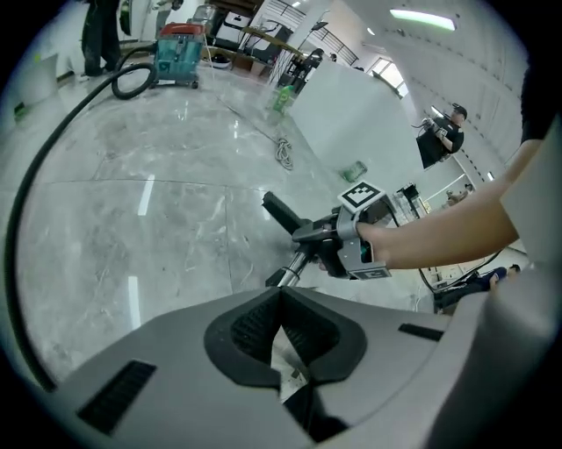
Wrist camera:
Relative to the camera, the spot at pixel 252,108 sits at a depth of 72.6 centimeters.
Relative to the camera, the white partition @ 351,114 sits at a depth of 53.9 centimeters.
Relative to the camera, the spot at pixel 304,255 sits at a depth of 25.1 centimeters.
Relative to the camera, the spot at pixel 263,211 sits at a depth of 38.6 centimeters.
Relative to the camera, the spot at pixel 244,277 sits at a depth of 27.8 centimeters.
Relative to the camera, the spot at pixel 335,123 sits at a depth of 63.0 centimeters.
